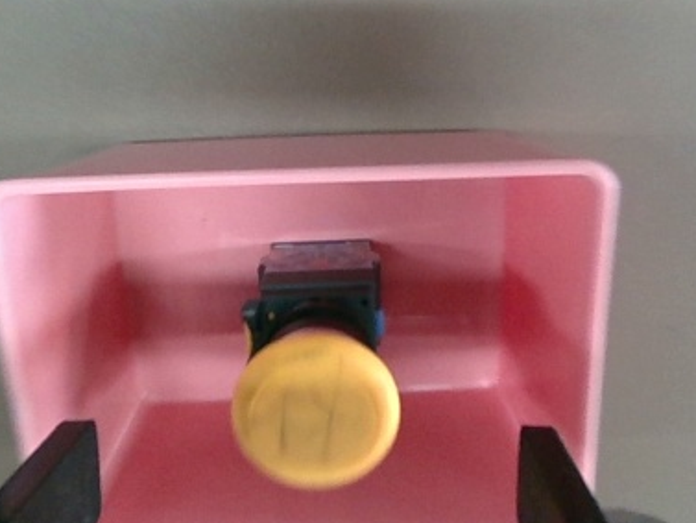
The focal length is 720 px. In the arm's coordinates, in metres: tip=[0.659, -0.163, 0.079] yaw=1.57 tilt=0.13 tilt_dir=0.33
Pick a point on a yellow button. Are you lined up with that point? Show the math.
Yellow button: at (314, 407)
Spot straight below the gripper: (315, 444)
Gap right in the picture ≈ 0.000 m
Gap up in the picture ≈ 0.009 m
Picture right, in the arm's axes = (cos(yaw), sin(yaw)) = (cos(1.57), sin(1.57)) = (0.001, 1.000)
Picture up, in the arm's axes = (-sin(yaw), cos(yaw)) = (-1.000, 0.001)
Move = gap right × picture right + gap up × picture up = 0.000 × (0.001, 1.000) + 0.009 × (-1.000, 0.001) = (-0.009, 0.000) m
Goal = tip + move = (0.659, -0.163) + (-0.009, 0.000) = (0.650, -0.163) m
Length of the move = √((-0.009)² + 0.000²) = 0.009 m
Lined up (within 0.02 m)? 0.009 < 0.02, so yes
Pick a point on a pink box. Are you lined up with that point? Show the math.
Pink box: at (119, 255)
Spot straight below the gripper: (315, 444)
Gap right in the picture ≈ -0.064 m
Gap up in the picture ≈ 0.019 m
Picture right, in the arm's axes = (cos(yaw), sin(yaw)) = (cos(1.57), sin(1.57)) = (0.001, 1.000)
Picture up, in the arm's axes = (-sin(yaw), cos(yaw)) = (-1.000, 0.001)
Move = gap right × picture right + gap up × picture up = -0.064 × (0.001, 1.000) + 0.019 × (-1.000, 0.001) = (-0.019, -0.064) m
Goal = tip + move = (0.659, -0.163) + (-0.019, -0.064) = (0.640, -0.227) m
Length of the move = √((-0.019)² + (-0.064)²) = 0.067 m
Lined up (within 0.02 m)? 0.067 ≥ 0.02, so no
